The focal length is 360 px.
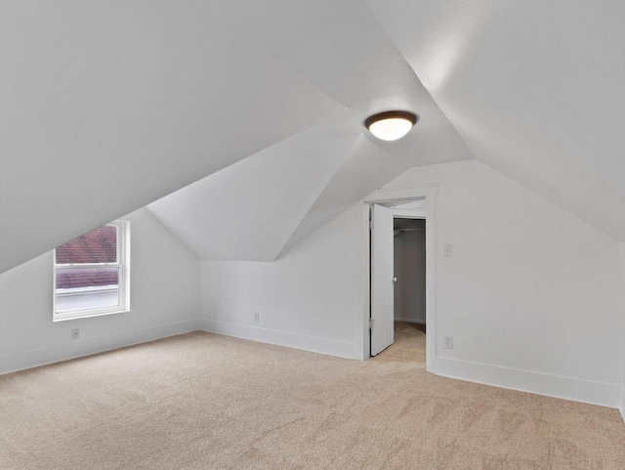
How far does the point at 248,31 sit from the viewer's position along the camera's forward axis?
1.58 metres

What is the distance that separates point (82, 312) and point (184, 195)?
6.37 ft

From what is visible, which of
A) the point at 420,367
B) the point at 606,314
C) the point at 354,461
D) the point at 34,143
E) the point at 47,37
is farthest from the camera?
the point at 420,367

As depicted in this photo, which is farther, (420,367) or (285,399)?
(420,367)

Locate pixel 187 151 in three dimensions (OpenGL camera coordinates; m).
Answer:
(-0.79, 0.52, -2.30)

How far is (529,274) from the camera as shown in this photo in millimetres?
3396

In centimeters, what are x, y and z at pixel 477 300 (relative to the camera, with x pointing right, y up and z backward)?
(164, -65, -363)

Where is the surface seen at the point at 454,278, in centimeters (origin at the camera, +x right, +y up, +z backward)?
(147, -45, -377)

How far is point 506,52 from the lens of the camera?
3.96 ft

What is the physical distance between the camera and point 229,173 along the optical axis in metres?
3.73

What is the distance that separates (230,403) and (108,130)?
2.32 metres

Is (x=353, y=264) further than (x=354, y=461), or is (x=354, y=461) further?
(x=353, y=264)

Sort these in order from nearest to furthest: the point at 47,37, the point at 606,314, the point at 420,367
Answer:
the point at 47,37, the point at 606,314, the point at 420,367

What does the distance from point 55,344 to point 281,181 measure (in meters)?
3.25

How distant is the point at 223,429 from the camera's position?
2.62 metres

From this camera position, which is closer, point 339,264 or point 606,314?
point 606,314

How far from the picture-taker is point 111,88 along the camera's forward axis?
5.29 feet

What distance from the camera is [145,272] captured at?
518 centimetres

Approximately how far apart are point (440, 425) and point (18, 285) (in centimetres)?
439

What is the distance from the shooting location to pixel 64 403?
3.06 meters

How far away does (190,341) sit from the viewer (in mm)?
5137

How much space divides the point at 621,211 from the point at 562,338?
1.64 meters

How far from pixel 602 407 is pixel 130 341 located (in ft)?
17.1
